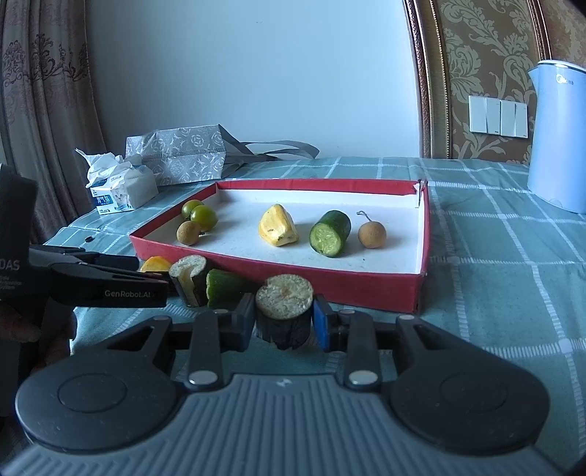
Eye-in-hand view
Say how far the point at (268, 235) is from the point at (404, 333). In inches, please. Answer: 8.6 in
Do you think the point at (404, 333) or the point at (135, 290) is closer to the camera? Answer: the point at (404, 333)
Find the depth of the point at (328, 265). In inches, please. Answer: 9.6 in
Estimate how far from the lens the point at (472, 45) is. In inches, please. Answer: 15.7 in
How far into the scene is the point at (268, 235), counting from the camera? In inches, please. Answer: 11.2 in
